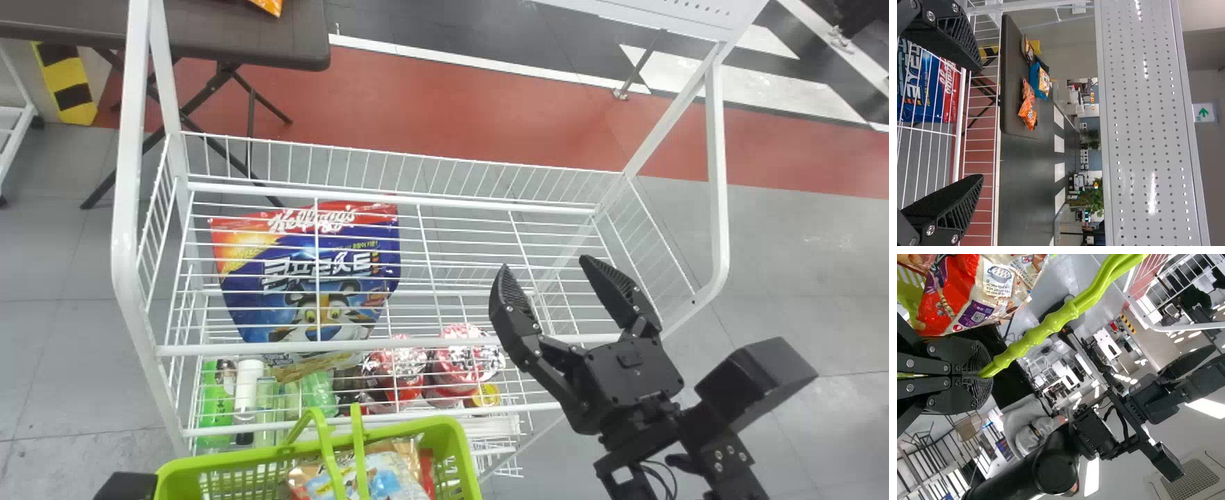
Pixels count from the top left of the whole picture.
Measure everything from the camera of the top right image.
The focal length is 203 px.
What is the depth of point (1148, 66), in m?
0.447
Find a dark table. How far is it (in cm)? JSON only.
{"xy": [1012, 81], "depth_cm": 129.8}
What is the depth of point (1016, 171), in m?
3.319
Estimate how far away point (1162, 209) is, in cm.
39.4
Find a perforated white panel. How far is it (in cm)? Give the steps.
Pixel: (1148, 128)
Edges: (1100, 125), (1193, 121)
Span in pixels = sqrt((1193 - 1100)**2 + (125 - 121)**2) = 93 px
Physical span ~ 19.1 cm
Distance from the camera = focal length * physical span / span in pixels = 203 * 19.1 / 93 = 41.7 cm
